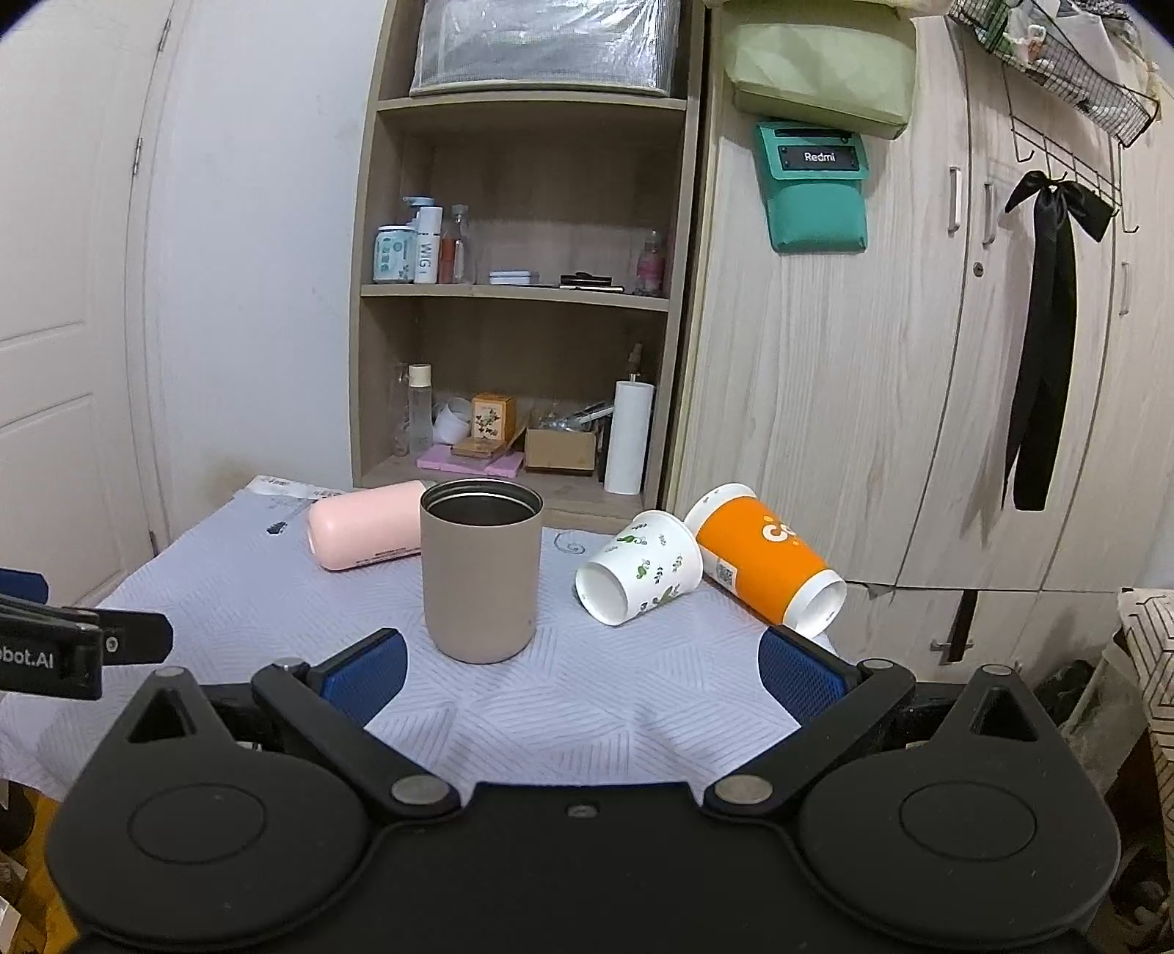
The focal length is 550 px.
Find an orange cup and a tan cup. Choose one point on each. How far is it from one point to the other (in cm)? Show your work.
Orange cup: at (752, 551), depth ≈ 41.3 cm
Tan cup: at (491, 597), depth ≈ 31.6 cm
Gap across the image ≈ 18.8 cm
Depth gap = 41.3 − 31.6 = 9.7 cm
Distance = √(gap across the image² + depth gap²) = √(18.8² + 9.7²) = 21.2 cm
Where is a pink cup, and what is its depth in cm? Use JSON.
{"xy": [360, 528], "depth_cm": 41.3}
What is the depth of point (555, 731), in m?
0.290
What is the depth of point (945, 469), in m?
0.684
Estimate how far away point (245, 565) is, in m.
0.404
